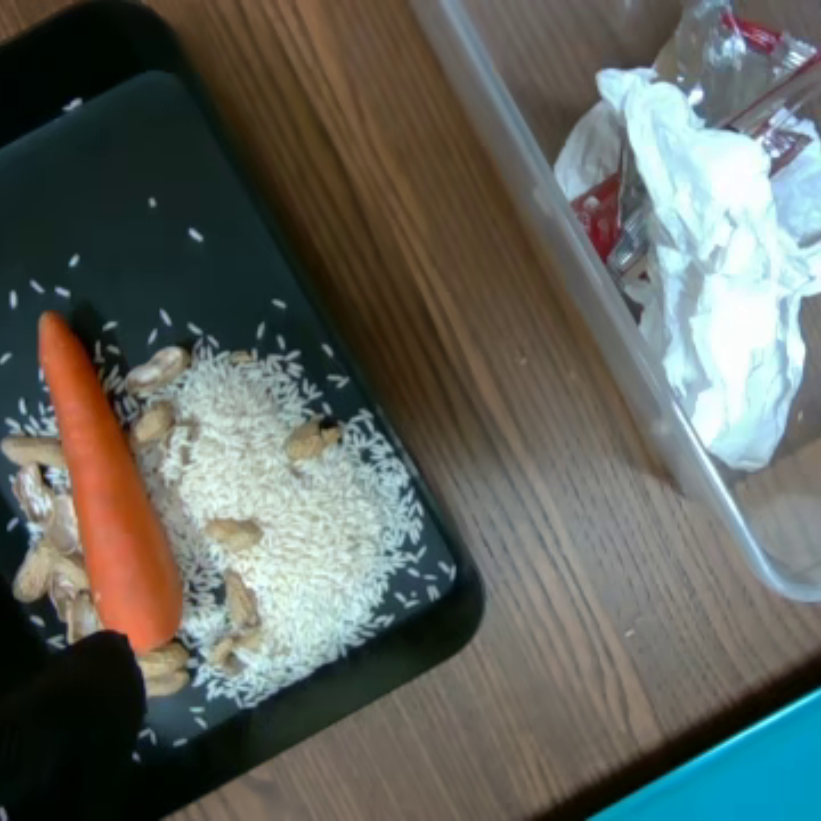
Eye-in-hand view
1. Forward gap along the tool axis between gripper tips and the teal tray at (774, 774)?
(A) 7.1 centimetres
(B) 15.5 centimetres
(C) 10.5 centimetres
(B) 15.5 centimetres
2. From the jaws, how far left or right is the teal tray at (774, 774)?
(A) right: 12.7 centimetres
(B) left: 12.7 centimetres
(A) right: 12.7 centimetres
